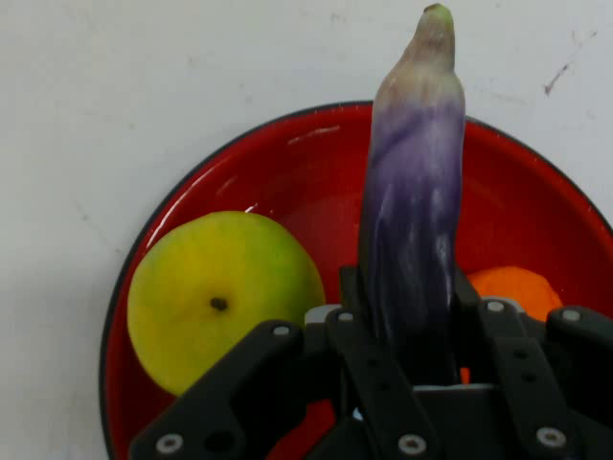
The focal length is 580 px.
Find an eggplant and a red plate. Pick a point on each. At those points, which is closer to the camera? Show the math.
Eggplant: at (412, 200), depth ≈ 15.2 cm
Red plate: at (294, 172), depth ≈ 27.9 cm
Compare the depths: 15.2 < 27.9
Answer: eggplant
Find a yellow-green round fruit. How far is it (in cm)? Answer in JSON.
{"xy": [226, 272], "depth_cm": 21.5}
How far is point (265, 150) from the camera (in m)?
0.271
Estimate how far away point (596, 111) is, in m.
0.300
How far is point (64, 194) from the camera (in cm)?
28.5
